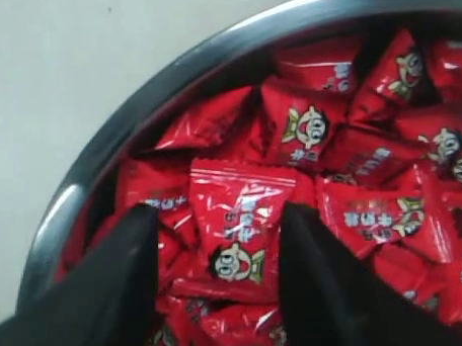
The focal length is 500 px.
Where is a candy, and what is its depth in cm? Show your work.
Position in the image: (319, 66)
Edge pixels: (275, 52), (352, 64)
Size in pixels = sqrt((352 - 275)**2 + (64 - 52)**2) = 78 px
True size ~ 2.5 cm
Depth = focal length * true size / size in pixels = 500 * 2.5 / 78 = 16.0 cm
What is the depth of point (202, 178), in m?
0.153
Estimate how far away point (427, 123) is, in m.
0.153
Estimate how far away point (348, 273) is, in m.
0.085
